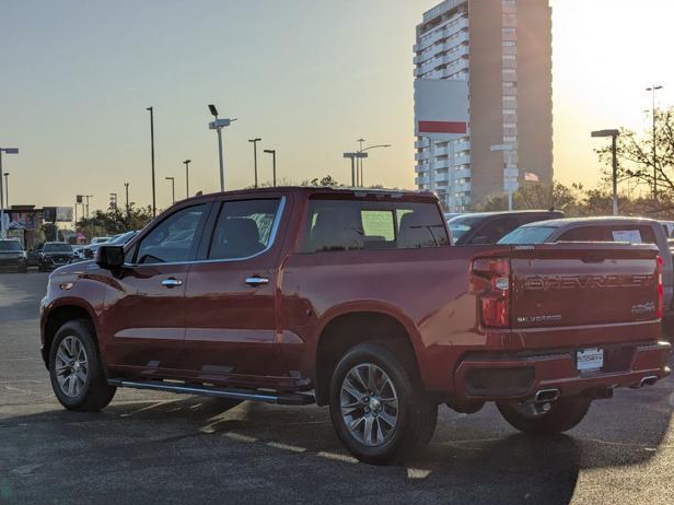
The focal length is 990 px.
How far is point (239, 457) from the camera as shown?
693 cm

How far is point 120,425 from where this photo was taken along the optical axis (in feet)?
27.2

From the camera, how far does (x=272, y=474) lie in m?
6.38

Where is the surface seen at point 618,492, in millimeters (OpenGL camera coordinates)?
(1655, -1411, -5809)

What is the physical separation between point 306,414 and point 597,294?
316cm

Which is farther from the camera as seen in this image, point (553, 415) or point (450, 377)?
point (553, 415)

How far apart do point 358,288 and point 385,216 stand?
1379 millimetres

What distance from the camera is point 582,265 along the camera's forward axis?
6517 millimetres

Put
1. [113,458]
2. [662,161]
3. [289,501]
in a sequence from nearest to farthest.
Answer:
[289,501] → [113,458] → [662,161]

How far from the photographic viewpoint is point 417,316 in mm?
6414

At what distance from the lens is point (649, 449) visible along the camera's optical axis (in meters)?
6.97

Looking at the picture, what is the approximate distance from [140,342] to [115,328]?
363mm

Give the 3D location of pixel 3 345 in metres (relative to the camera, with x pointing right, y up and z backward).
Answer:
(-4.97, -1.39, -14.72)

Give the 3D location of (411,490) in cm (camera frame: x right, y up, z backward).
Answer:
(45, -144, -598)

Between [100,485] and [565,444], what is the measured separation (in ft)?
11.1

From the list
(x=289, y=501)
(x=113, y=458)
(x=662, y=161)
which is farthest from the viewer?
(x=662, y=161)

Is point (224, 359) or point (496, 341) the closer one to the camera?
point (496, 341)

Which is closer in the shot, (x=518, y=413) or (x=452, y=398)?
(x=452, y=398)

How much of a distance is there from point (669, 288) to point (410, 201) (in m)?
7.32

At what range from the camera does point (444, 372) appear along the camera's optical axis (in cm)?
631

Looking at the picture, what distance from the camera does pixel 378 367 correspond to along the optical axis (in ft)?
22.0

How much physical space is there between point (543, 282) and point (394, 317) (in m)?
1.01

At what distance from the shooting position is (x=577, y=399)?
287 inches
